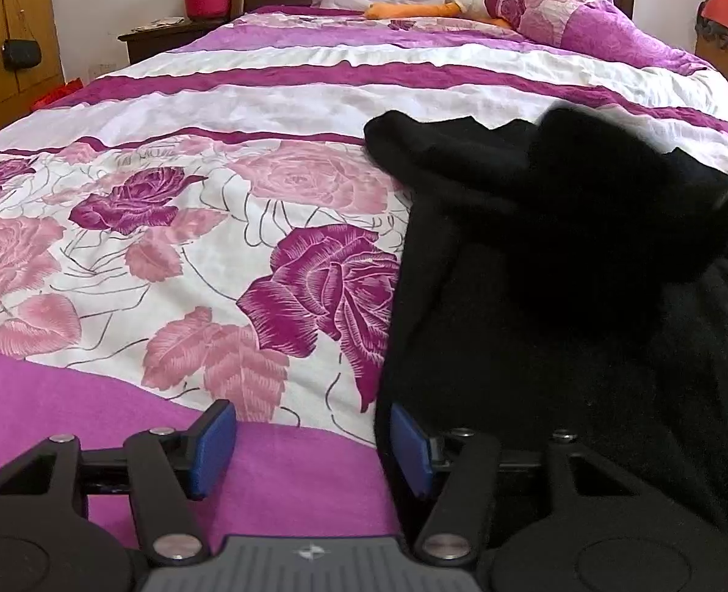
### Of the spot at pixel 667,135 and the floral bedspread near 119,263, which has the smaller depth? Tell me briefly.
That would be the floral bedspread near 119,263.

### How far apart are the floral bedspread near 119,263 and the spot at pixel 667,135 in real space, point to point in centimetres? Tell me briefly.
That's roughly 59.7 cm.

### Distance from the spot at pixel 8,35 to the spot at pixel 202,184 in centimetres? Tell me briefly.
Best guess: 225.5 cm.

### Camera distance of the spot at pixel 8,35 in centimetres? Tell me briefly.
Around 139.8 cm.

### Please give distance of the spot at pixel 542,14 from the spot at pixel 477,498. I need it in centimetres. Tell me briefly.
Around 130.3 cm, point to point.

